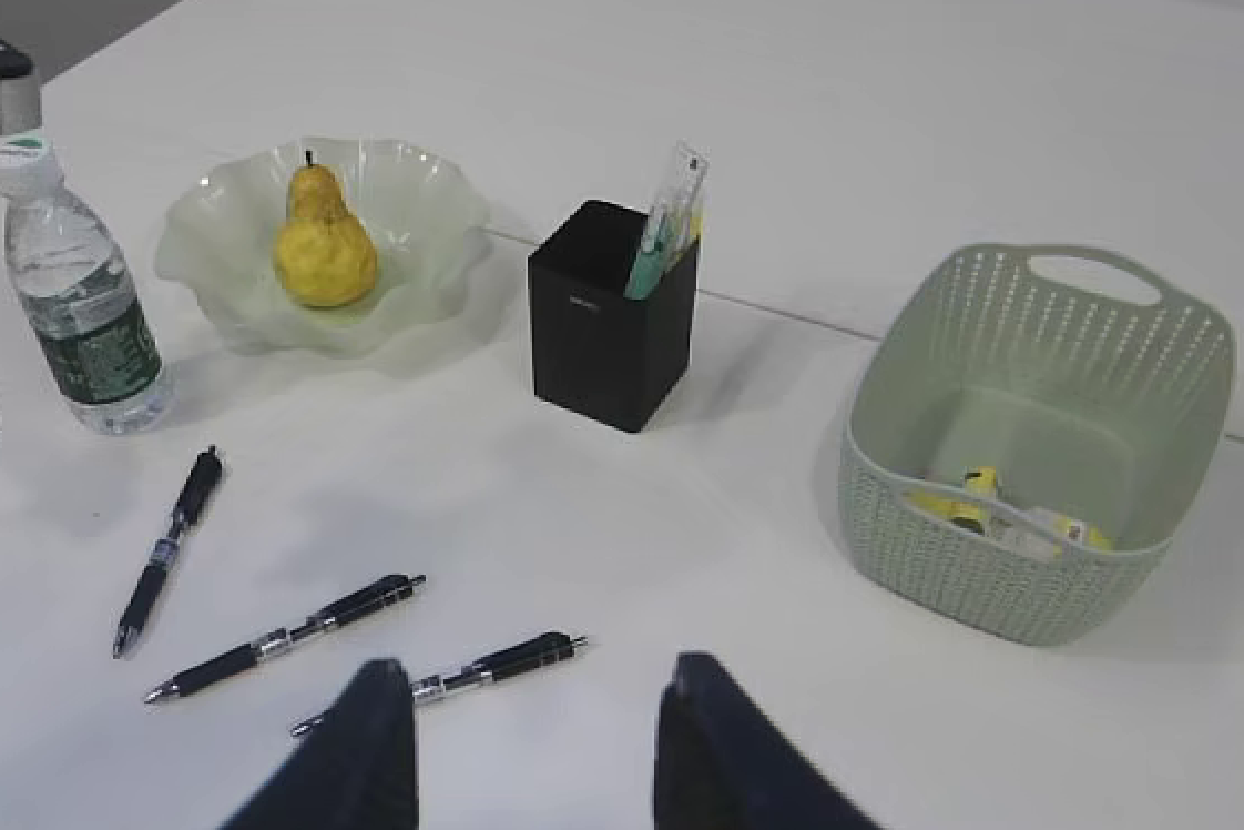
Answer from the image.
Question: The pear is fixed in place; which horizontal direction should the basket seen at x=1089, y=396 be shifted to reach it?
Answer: left

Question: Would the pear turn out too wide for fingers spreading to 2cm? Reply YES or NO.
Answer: YES

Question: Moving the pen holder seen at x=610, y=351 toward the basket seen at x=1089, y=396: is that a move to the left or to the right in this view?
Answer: right

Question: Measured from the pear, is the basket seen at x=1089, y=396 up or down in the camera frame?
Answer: down

